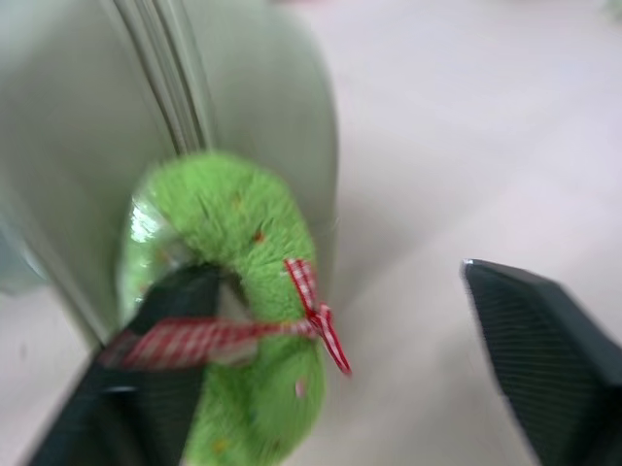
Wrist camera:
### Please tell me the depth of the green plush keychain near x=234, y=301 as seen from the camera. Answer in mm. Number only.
96

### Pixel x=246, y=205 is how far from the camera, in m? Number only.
0.093

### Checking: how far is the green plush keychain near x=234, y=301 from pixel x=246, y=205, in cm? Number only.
2.4

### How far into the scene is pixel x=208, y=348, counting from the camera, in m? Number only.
0.080

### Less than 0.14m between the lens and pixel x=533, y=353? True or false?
True.

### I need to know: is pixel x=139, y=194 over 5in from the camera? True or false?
False.

